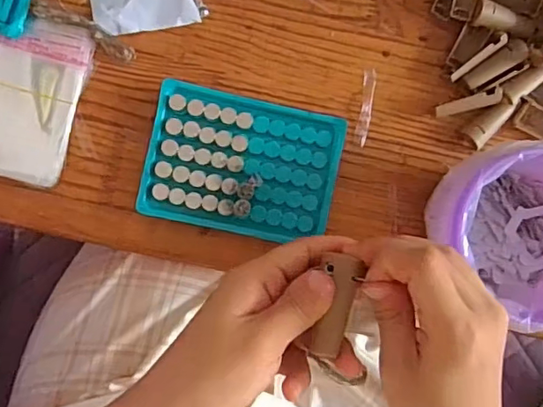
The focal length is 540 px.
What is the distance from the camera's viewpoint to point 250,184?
1.248 ft

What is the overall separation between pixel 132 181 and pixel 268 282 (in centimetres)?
16.3

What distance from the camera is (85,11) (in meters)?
0.379

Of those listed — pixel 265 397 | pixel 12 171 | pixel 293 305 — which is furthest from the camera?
pixel 265 397

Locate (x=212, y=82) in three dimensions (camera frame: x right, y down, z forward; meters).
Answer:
(-0.042, -0.087, 0.391)

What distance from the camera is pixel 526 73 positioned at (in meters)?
0.390

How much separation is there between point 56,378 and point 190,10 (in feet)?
0.910

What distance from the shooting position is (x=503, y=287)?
370 mm

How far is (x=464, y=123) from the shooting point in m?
0.399

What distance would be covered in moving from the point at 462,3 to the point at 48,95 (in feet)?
0.976

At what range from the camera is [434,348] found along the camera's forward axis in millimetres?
238

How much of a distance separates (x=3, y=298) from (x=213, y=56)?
30.2cm

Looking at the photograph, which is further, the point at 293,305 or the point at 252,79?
the point at 252,79

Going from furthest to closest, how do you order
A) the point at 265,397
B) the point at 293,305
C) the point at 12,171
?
the point at 265,397, the point at 12,171, the point at 293,305

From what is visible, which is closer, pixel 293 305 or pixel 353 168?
pixel 293 305

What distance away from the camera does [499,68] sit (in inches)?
15.33

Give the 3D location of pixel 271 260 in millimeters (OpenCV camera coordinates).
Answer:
(0, 29, 274)

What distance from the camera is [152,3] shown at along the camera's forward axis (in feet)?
1.249

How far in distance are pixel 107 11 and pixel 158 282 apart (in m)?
0.194

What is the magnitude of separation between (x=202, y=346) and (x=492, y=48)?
29.5 centimetres

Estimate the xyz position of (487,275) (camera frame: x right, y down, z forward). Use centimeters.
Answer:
(15.1, 5.0, 37.2)

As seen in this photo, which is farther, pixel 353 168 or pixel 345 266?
pixel 353 168

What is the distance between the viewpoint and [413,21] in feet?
1.302
